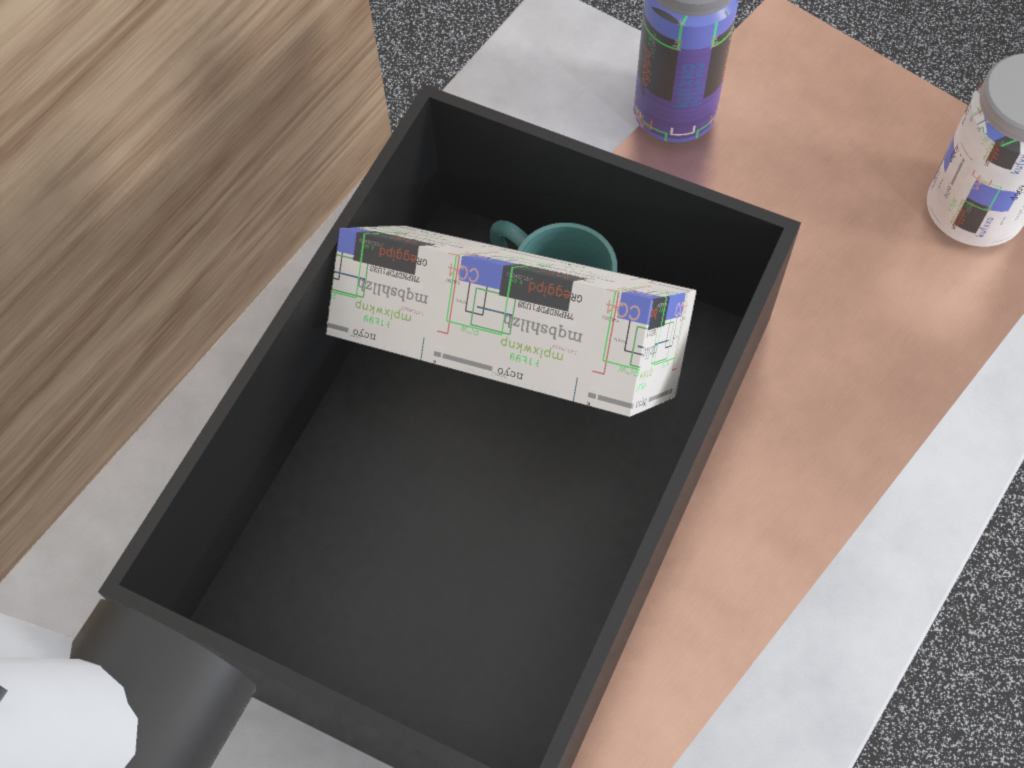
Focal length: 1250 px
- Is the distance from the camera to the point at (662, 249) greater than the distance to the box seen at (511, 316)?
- yes
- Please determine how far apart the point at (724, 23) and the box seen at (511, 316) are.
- 27.2 centimeters
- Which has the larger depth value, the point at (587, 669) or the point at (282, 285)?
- the point at (282, 285)
